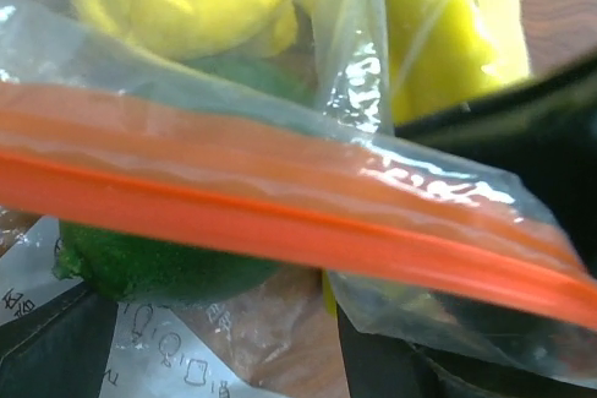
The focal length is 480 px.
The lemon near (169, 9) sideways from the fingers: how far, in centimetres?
Something like 1.8 centimetres left.
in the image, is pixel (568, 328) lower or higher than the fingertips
In the image, pixel (568, 328) appears lower than the fingertips.
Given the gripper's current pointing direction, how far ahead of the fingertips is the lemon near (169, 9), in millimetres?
The lemon near (169, 9): 68 millimetres.
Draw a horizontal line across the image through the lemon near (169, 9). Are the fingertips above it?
No.
